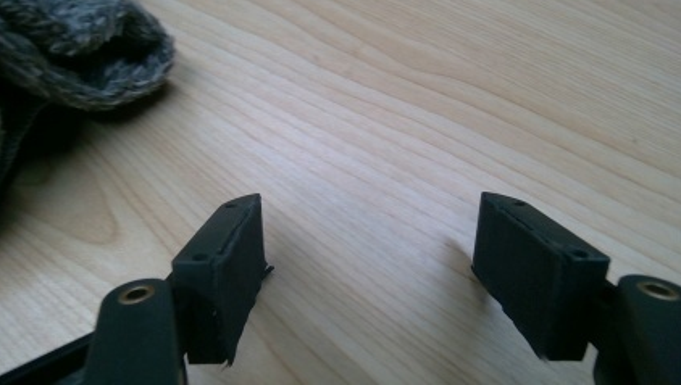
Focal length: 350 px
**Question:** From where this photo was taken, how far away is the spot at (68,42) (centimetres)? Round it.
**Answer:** about 11 cm

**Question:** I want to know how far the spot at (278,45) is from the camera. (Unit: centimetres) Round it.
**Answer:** about 16 cm

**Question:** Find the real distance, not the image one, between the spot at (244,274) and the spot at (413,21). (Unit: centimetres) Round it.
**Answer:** about 14 cm

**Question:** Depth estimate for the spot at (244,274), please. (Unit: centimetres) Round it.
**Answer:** about 8 cm

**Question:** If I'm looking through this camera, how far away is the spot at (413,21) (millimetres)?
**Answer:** about 166 mm

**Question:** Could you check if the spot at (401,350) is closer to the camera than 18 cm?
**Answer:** yes

